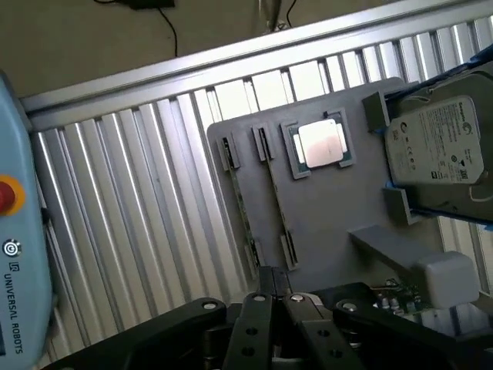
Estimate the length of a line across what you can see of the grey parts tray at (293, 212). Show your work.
Actual size ≈ 17.2 cm
Opposite edges: (229, 217), (389, 178)
Size in pixels = √((389 − 229)² + (217 − 178)²) = 165 px
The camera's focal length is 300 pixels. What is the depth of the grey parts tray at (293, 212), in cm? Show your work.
Distance from the camera = focal length × actual size / size in pixels = 300 × 17.2 / 165 = 31.3 cm
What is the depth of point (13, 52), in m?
1.125
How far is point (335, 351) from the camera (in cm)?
7.5
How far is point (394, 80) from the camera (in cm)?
31.1
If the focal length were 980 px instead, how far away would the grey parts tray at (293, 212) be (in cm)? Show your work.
Distance from the camera = focal length × actual size / size in pixels = 980 × 17.2 / 165 = 102.2 cm
